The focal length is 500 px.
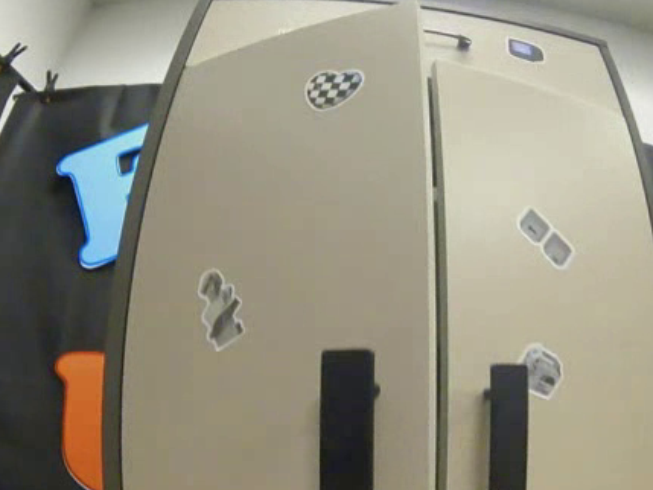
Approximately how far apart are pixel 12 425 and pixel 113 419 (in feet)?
1.747

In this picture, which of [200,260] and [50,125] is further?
[50,125]

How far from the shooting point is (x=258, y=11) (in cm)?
53.8

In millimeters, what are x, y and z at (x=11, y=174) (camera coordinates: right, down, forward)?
(-678, -202, 882)

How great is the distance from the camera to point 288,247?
328 mm

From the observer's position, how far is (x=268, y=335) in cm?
30.7

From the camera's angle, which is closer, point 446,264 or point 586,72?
point 446,264

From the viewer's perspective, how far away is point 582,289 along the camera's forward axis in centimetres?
33.0

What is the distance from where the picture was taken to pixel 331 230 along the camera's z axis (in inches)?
12.51

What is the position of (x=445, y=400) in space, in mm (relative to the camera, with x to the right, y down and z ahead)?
(71, 107, 274)

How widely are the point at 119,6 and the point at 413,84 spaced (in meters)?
1.959

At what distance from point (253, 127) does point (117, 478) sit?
1.115ft

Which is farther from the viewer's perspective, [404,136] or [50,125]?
[50,125]

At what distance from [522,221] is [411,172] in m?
0.096

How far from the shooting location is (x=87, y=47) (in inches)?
64.14

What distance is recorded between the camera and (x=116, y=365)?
0.358 meters

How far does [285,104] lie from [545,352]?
0.296 meters

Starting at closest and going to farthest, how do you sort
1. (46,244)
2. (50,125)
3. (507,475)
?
(507,475) → (46,244) → (50,125)

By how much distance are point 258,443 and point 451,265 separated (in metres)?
0.180

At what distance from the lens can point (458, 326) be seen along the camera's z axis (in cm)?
29.1

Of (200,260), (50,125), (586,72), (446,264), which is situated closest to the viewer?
(446,264)

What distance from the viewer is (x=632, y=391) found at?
31.2 centimetres

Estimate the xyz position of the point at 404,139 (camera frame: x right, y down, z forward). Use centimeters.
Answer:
(5.1, -8.3, 32.4)
